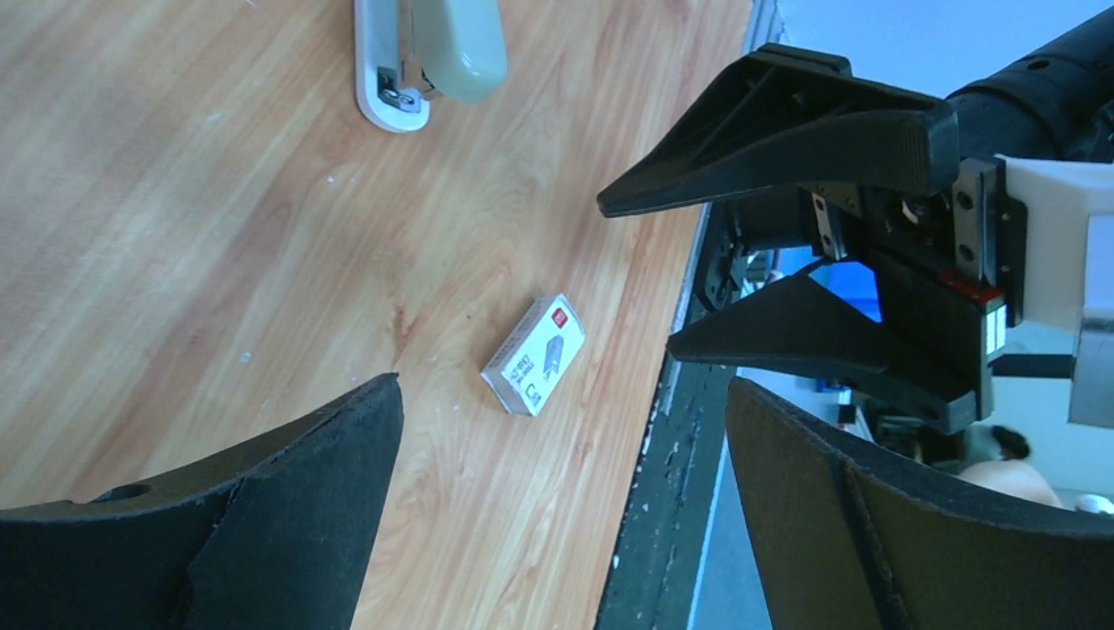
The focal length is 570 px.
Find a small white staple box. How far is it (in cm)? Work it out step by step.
Position in the image: (527, 366)
Opposite edges: (501, 402), (572, 309)
Size in pixels = √((572 − 501)² + (402 − 309)²) = 117 px
Real size ≈ 5.9 cm
Distance from the camera = focal length × real size / size in pixels = 570 × 5.9 / 117 = 28.7 cm
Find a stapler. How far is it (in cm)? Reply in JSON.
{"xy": [431, 46], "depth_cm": 18.4}
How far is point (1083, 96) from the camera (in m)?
0.186
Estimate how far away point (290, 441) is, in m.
0.095
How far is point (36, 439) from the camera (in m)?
0.139
